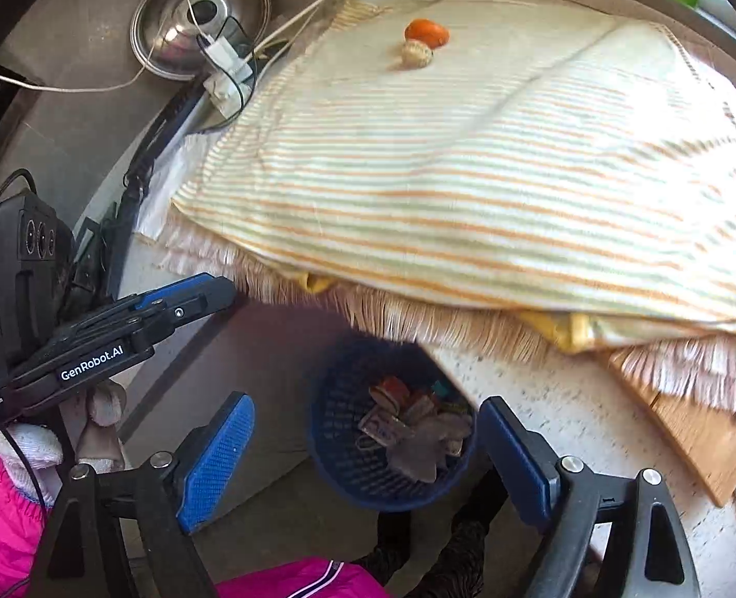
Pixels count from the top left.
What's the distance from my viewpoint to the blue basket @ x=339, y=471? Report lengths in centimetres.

About 43.3 cm.

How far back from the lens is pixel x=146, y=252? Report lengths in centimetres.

About 34.1 cm.

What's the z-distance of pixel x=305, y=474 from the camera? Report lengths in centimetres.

About 96.5 cm.

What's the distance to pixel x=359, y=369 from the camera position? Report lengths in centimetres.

About 51.3 cm.

